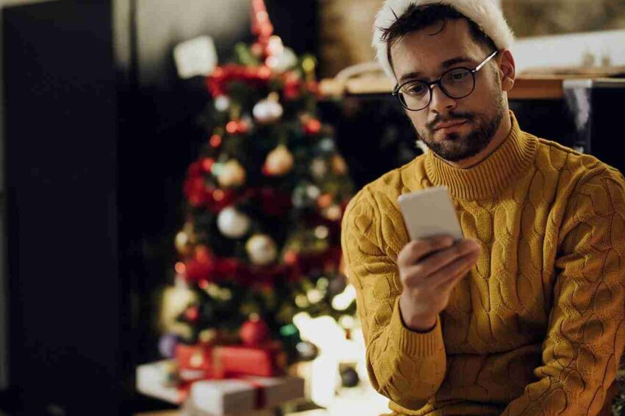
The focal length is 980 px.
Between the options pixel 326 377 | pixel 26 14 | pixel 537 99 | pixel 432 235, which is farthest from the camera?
pixel 26 14

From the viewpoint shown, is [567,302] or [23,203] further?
[23,203]

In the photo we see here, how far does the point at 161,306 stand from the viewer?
10.9 ft

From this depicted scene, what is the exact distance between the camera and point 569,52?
2624 millimetres

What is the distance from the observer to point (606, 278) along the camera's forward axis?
4.90 feet

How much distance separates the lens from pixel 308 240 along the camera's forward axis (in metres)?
3.03

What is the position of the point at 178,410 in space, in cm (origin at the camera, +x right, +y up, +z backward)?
(-46, -69, -333)

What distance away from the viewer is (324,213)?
3085mm

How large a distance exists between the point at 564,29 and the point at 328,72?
49.1 inches

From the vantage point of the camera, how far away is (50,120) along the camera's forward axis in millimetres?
3507

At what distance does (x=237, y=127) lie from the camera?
305cm

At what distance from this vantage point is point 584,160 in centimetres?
161

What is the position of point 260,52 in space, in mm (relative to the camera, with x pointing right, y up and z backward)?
(-171, 506, -3187)

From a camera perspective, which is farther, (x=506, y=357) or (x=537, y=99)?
(x=537, y=99)

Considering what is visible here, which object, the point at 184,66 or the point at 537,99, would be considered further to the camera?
the point at 184,66

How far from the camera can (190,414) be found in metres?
3.08

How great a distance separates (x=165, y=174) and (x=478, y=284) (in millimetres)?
1913

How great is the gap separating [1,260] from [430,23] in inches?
105

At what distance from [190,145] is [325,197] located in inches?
23.3

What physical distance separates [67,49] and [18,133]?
1.51 ft

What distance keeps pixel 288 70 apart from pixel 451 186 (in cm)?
163

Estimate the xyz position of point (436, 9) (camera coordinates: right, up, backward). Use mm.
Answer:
(201, 321, -1584)

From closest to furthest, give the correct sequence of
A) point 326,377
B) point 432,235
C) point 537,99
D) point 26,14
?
point 432,235, point 537,99, point 326,377, point 26,14
